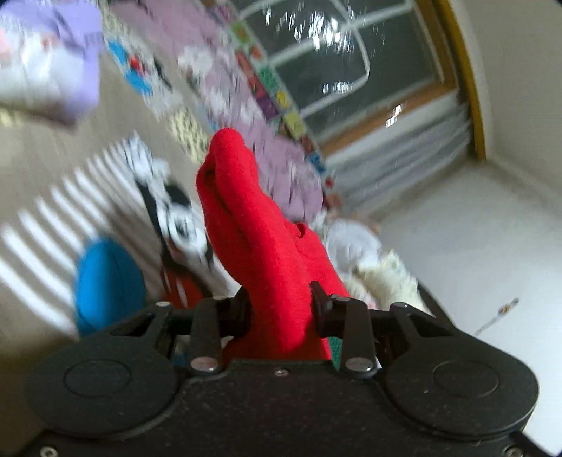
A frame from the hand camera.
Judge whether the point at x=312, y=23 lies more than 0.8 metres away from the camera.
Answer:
yes
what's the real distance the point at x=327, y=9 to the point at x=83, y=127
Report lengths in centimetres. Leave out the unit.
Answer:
171.7
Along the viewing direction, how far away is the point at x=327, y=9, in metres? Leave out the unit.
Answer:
1.243
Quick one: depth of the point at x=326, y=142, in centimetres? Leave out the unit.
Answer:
184.0
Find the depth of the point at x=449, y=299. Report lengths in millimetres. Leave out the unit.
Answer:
1359
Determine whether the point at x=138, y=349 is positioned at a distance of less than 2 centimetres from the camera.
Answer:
no
